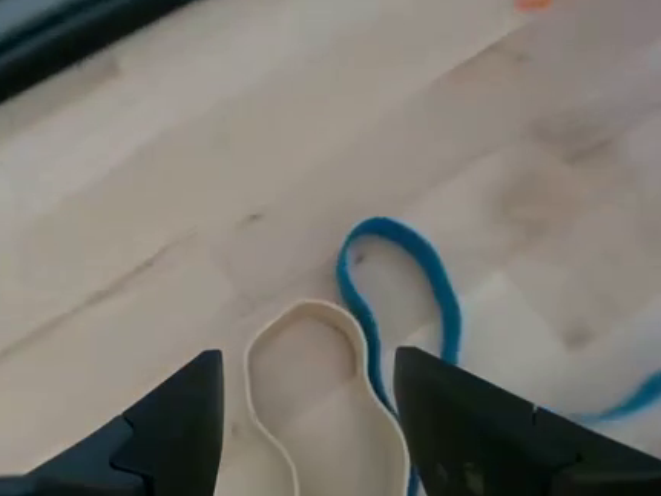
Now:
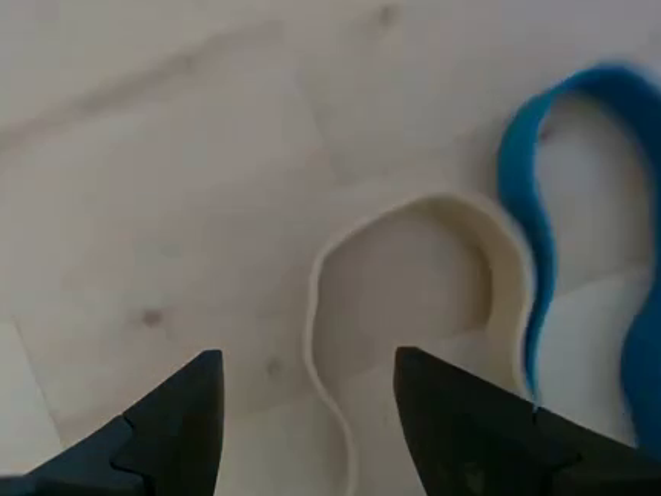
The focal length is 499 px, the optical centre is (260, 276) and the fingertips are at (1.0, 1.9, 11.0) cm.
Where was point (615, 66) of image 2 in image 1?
[382, 217]
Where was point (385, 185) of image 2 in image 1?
[274, 305]
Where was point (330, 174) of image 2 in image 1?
[240, 307]
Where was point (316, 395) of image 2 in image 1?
[265, 440]
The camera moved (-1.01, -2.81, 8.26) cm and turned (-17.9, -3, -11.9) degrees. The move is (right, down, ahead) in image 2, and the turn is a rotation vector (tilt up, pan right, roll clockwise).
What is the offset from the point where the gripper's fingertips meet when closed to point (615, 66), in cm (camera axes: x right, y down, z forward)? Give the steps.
Match in image 1: (382, 217)
Lens distortion: small
With the camera's turn undone = (382, 217) rotated by (17.9, 3, 11.9) degrees = (449, 79)
Shift in x = 449 - 615 = -166 px
Pixels from centre = 449 - 260 = 189 px
Depth = (focal length * move right - pixels from centre * move ahead) / shift = (499 * (-1.01) - 189 * 8.26) / (-166) = (-503.99 - 1561.14) / (-166) = -2065.13 / (-166) = 12.4 cm
Right of the camera ~ 9.0 cm
Down from the camera ~ -5.3 cm
Offset = (right, down, depth) - fingertips = (9.0, -5.3, 12.4) - (1.0, 1.9, 11.0) = (8.0, -7.2, 1.4) cm
Would closing now pinch that exact spot? no
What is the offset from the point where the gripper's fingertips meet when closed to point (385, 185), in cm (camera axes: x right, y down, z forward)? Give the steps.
Match in image 1: (274, 305)
Lens distortion: small
With the camera's turn undone = (274, 305) rotated by (17.9, 3, 11.9) degrees = (311, 152)
Shift in x = 311 - 385 = -74 px
Pixels from centre = 311 - 260 = 51 px
Depth = (focal length * move right - pixels from centre * move ahead) / shift = (499 * (-1.01) - 51 * 8.26) / (-74) = (-503.99 - 421.26) / (-74) = -925.25 / (-74) = 12.5 cm
Right of the camera = (x - centre x) * depth / focal length = (385 - 260) * 12.5 / 499 = 3.1 cm
Down from the camera = (y - centre y) * depth / focal length = (185 - 276) * 12.5 / 499 = -2.3 cm
Offset = (right, down, depth) - fingertips = (3.1, -2.3, 12.5) - (1.0, 1.9, 11.0) = (2.1, -4.2, 1.5) cm
Would closing now pinch that exact spot? no
